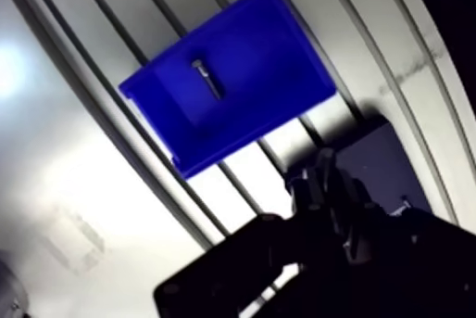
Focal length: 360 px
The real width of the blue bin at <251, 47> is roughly 10.2cm.
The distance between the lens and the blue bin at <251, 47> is 33.3cm.
